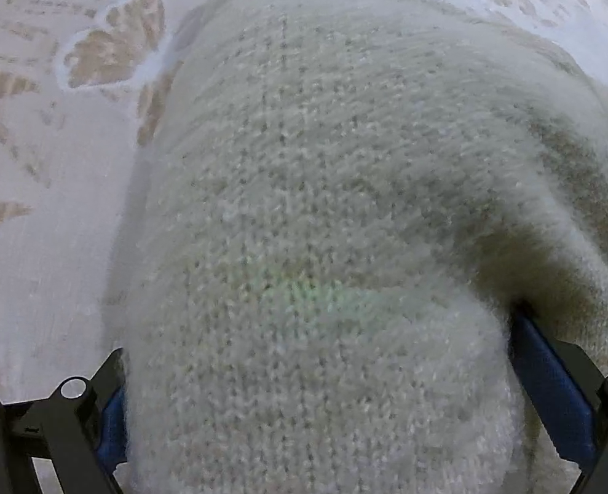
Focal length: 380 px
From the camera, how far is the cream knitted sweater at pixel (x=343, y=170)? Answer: 76 millimeters
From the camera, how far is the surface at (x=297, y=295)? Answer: 70 millimeters
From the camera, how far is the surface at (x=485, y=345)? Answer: 86 millimeters
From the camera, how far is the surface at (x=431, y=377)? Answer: 75 millimeters
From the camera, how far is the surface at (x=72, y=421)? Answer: 62 millimeters
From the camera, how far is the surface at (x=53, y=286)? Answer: 105 millimeters
